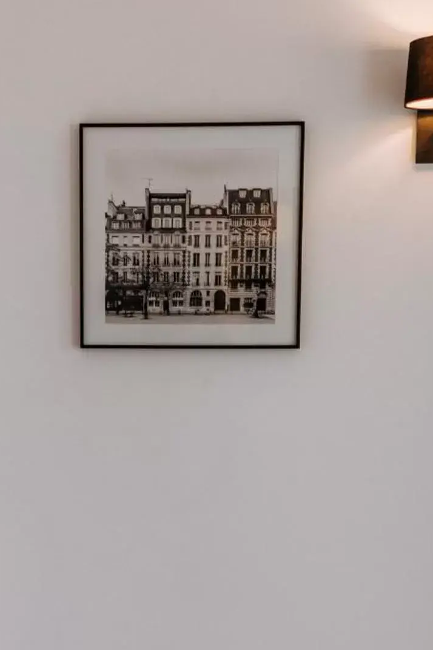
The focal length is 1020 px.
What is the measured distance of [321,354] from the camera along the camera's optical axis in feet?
8.18

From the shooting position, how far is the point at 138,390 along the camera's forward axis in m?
2.45

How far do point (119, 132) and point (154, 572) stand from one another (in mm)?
1056

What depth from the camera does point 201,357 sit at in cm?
247

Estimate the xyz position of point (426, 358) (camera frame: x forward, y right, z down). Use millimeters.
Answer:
(2516, 506, 86)

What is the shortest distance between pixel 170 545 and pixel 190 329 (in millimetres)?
528

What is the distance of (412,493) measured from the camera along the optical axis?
2.50 metres

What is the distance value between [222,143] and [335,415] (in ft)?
2.31

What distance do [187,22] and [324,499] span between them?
3.89 feet

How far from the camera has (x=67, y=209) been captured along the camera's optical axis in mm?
2444

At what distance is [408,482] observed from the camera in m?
2.50

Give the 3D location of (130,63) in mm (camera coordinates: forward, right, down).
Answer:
(2462, -208, -617)

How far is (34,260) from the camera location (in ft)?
7.99

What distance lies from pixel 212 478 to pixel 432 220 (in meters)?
0.82

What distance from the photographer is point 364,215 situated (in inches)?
98.8

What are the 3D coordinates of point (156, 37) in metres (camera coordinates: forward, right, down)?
(2.47, -0.15, -0.68)

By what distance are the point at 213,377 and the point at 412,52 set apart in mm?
872

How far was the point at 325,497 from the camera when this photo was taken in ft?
8.13
